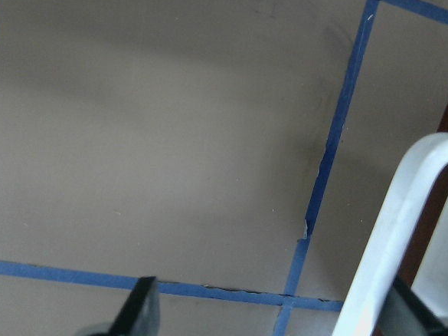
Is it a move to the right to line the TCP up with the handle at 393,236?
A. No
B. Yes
B
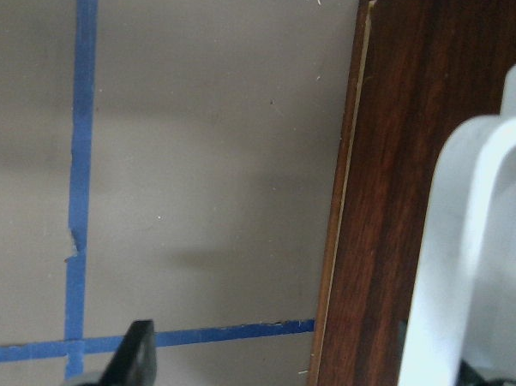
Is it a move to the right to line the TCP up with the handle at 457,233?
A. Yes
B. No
A
